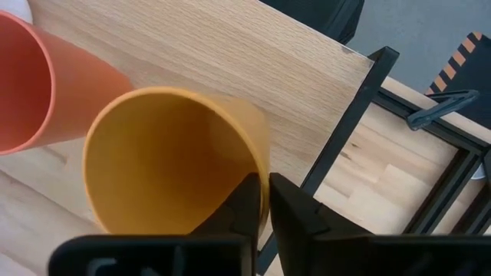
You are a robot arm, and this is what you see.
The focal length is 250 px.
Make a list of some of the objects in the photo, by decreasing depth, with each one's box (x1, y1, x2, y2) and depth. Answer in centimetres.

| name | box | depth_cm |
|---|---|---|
| black plastic clamp handle | [406, 90, 479, 130] | 32.0 |
| black metal frame | [257, 47, 399, 275] | 18.6 |
| orange cup | [0, 12, 132, 155] | 17.0 |

